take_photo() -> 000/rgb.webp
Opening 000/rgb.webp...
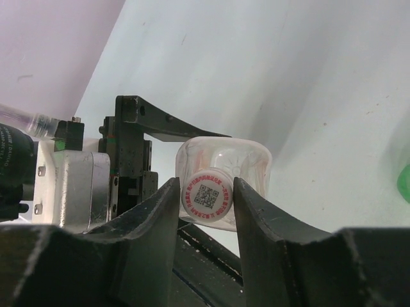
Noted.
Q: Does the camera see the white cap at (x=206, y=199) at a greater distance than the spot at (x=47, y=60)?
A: no
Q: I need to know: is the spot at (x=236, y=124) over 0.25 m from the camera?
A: yes
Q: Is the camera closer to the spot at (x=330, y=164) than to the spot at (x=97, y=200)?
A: no
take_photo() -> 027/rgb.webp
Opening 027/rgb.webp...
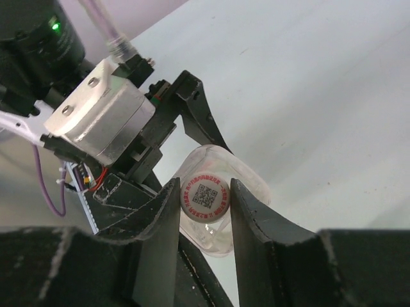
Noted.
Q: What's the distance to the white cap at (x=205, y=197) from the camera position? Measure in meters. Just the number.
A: 0.142
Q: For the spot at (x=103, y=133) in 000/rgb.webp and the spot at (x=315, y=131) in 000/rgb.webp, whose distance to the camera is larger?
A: spot at (x=315, y=131) in 000/rgb.webp
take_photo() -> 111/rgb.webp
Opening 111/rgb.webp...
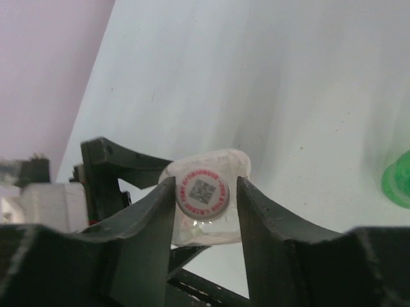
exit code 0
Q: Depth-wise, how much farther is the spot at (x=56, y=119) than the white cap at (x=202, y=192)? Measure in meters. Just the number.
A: 0.531
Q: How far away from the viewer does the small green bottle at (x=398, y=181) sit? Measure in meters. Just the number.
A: 0.255
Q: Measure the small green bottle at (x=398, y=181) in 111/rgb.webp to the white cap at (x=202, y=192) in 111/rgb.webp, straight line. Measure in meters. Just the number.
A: 0.232
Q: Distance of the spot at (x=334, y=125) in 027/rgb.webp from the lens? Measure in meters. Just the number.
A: 0.457
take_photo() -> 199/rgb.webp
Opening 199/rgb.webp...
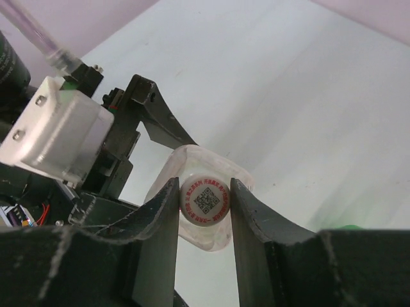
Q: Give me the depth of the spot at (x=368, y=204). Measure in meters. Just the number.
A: 0.427
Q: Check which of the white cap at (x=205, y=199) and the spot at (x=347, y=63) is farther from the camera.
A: spot at (x=347, y=63)
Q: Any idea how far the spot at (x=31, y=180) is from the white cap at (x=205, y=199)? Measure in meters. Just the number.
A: 0.426
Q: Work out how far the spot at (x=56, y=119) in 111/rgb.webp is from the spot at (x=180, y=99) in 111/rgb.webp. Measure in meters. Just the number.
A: 0.379
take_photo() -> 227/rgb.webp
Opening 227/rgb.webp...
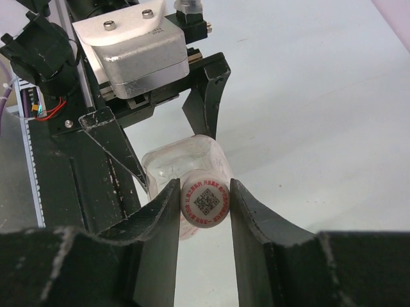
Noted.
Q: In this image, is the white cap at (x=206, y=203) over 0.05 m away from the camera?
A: yes
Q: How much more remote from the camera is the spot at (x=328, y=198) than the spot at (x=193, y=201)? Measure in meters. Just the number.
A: 0.359
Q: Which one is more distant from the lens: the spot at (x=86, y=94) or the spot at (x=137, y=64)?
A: spot at (x=86, y=94)
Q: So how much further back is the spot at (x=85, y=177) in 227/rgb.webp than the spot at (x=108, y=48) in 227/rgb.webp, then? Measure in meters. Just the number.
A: 0.318
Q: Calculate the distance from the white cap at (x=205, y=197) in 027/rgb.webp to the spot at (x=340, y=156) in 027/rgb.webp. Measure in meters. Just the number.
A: 0.376
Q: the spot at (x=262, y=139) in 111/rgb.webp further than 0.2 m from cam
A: yes
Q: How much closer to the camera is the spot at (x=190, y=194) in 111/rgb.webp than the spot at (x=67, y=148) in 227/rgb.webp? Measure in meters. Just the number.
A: 0.309
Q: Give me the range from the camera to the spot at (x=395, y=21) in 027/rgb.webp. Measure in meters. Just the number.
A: 0.503
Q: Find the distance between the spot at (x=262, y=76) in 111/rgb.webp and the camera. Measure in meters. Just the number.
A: 0.455
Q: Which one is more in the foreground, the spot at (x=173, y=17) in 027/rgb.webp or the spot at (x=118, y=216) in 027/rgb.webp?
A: spot at (x=118, y=216) in 027/rgb.webp
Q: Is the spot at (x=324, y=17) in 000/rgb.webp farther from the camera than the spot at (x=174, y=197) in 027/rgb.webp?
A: yes
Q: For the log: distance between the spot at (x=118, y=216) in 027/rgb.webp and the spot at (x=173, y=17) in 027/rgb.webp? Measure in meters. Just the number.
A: 0.514
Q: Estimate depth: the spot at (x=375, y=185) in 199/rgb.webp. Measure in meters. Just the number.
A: 0.438
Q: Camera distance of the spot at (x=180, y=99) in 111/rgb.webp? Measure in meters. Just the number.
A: 0.526
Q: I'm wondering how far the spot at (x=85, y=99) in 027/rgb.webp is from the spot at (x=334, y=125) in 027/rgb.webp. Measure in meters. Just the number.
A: 0.443
